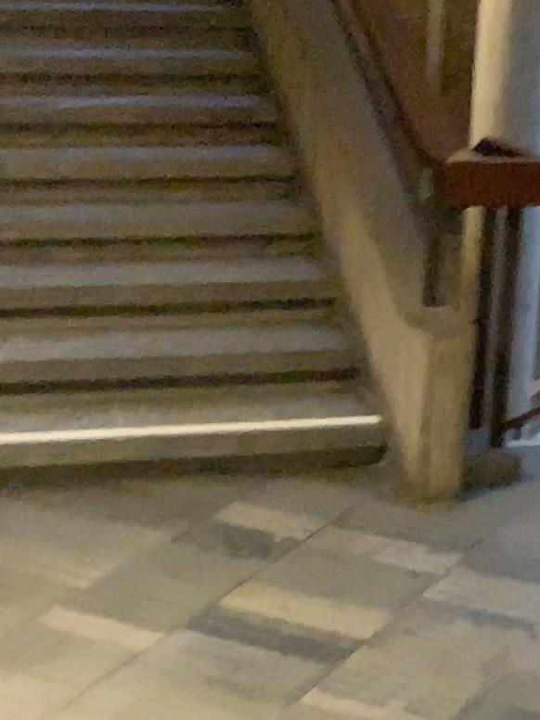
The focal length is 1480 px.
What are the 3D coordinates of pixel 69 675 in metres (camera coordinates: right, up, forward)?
(-0.43, -0.66, 3.09)

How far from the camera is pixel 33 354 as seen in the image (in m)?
4.49

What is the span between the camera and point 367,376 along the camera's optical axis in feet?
14.6

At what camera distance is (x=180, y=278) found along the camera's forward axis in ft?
16.0

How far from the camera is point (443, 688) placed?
3.06 meters

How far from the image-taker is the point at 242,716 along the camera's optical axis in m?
2.93

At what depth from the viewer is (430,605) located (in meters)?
3.47

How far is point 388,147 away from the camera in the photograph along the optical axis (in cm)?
437

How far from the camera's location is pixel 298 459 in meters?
4.34

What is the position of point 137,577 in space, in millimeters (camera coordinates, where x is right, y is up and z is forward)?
(-321, -529, 3583)

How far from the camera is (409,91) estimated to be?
14.5 feet
